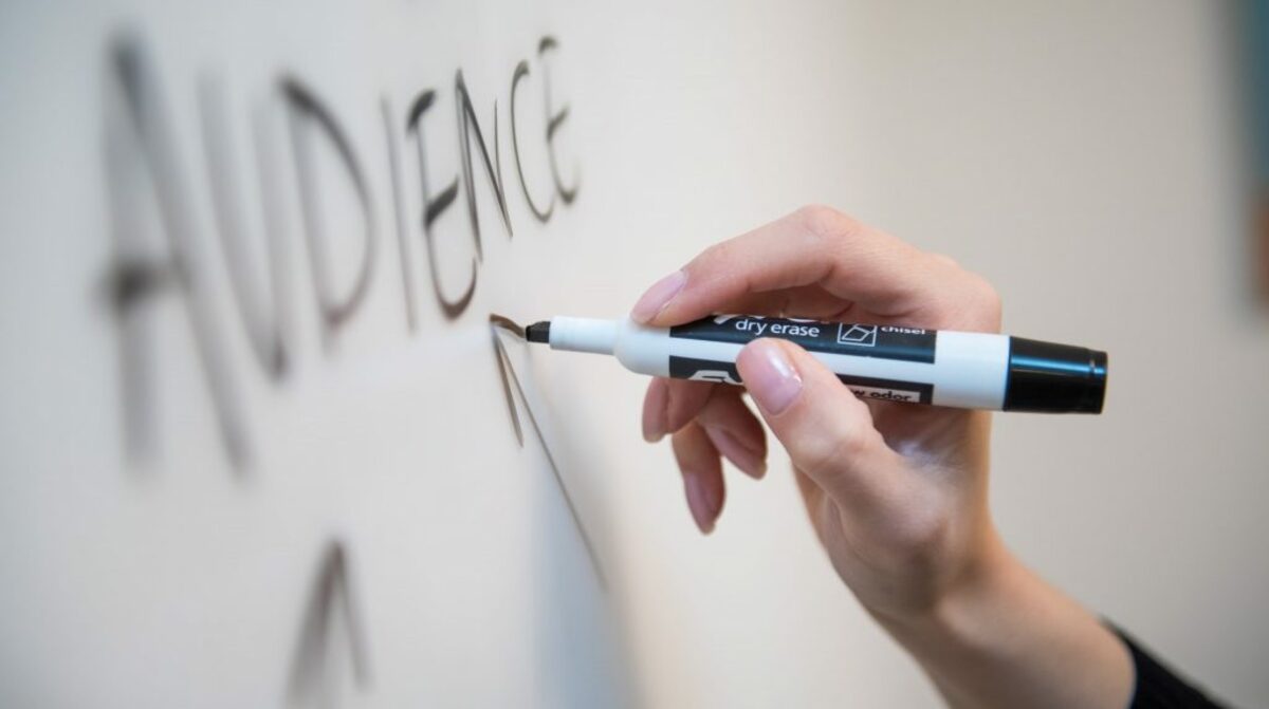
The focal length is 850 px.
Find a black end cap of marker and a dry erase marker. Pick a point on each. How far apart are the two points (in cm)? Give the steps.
Black end cap of marker: at (1054, 378), depth ≈ 17.1 cm
Dry erase marker: at (856, 360), depth ≈ 17.5 cm
Gap in the image plane ≈ 3.9 cm
Depth gap = 17.5 − 17.1 = 0.4 cm
Distance = √(gap in the image plane² + depth gap²) = √(3.9² + 0.4²) = 3.9 cm
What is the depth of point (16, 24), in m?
0.100
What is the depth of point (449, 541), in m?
0.160
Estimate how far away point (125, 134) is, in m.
0.109
